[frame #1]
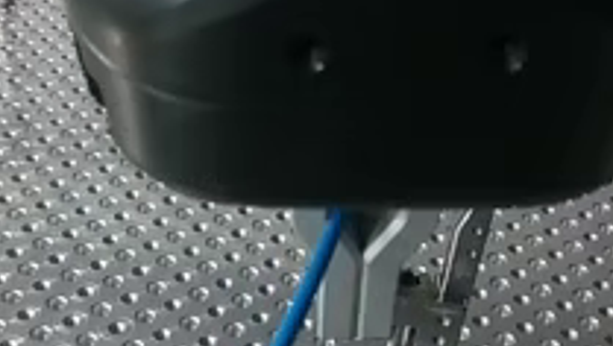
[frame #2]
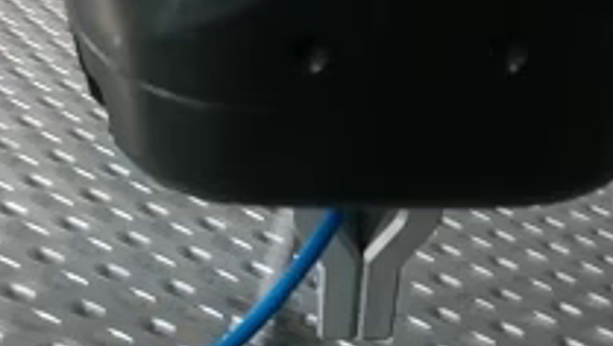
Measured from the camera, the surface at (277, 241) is 29 centimetres away.
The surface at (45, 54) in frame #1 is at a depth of 59 centimetres.
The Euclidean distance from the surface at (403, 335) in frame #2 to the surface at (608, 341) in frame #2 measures 7 centimetres.
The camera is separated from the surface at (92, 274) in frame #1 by 41 centimetres.
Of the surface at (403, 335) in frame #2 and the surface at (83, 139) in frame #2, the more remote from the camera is the surface at (83, 139) in frame #2.
